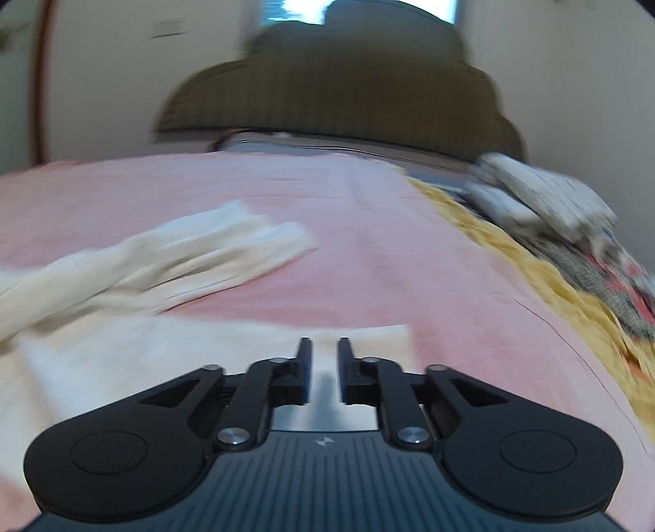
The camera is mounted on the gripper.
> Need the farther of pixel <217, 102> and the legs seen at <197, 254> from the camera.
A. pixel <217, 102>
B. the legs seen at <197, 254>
A
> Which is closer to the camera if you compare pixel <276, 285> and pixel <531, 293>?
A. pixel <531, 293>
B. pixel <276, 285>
B
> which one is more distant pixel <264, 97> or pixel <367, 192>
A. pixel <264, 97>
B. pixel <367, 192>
A
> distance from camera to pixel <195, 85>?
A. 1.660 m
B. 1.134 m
B
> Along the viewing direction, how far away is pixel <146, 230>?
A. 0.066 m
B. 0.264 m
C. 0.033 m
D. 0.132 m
B
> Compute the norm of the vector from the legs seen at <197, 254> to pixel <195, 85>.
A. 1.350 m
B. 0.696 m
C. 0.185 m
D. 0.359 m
A
